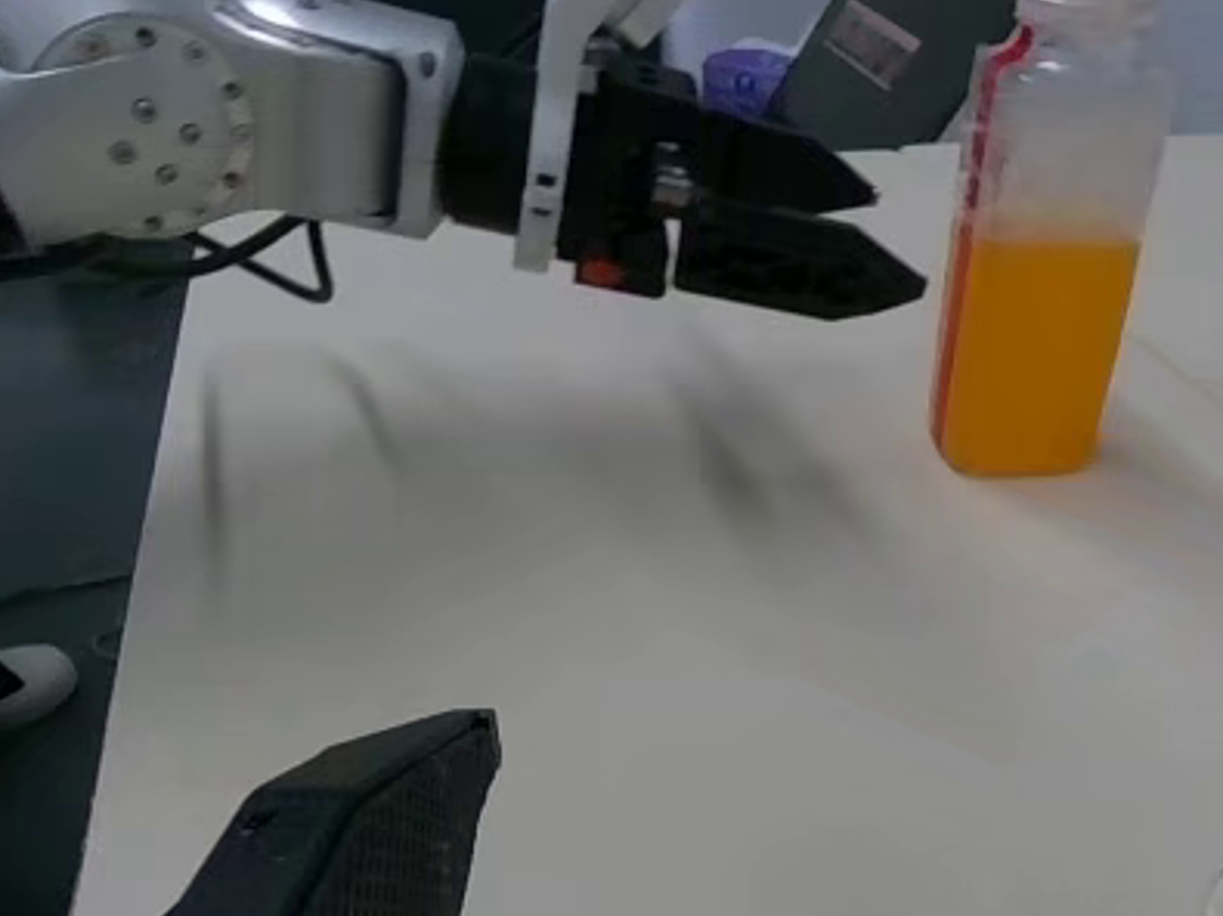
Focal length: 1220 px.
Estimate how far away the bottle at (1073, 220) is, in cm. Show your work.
Physical size ≈ 5.8 cm
Edge pixels: (960, 200), (1140, 232)
Apparent size = √((1140 − 960)² + (232 − 200)²) = 183 px
Depth = focal length × physical size ÷ apparent size = 1220 × 5.8 ÷ 183 = 38.7 cm
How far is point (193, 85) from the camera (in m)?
0.317
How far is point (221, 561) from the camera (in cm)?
35.7
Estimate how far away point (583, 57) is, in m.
0.340
